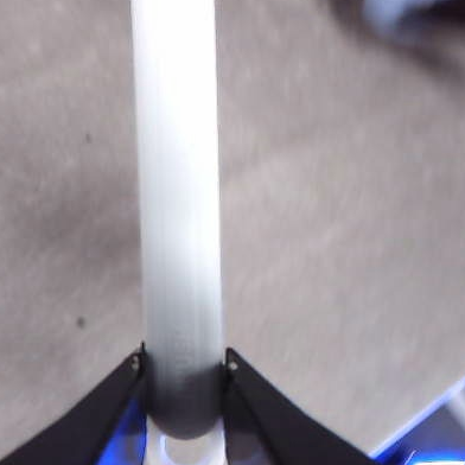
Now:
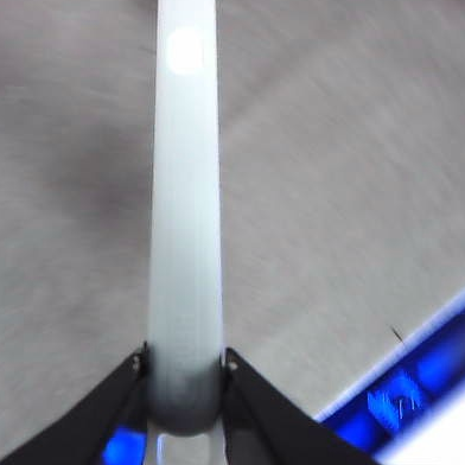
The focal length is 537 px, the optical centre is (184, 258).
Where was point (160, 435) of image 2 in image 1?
moved
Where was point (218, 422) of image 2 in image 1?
moved
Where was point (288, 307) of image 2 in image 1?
hidden
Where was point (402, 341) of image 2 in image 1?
out of view
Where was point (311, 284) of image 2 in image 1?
hidden
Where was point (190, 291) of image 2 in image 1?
moved
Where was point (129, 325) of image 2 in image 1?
hidden
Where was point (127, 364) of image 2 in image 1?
on the gripper
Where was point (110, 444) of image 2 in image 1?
on the gripper
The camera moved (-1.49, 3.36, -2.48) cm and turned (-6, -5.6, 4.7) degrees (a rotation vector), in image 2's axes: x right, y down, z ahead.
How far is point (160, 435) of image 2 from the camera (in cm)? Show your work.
Same point in image 1: it moved, so can't triangulate
Depth by eye ≈ 11.9 cm
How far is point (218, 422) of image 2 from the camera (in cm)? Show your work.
Same point in image 1: it moved, so can't triangulate
Depth by eye ≈ 12.1 cm
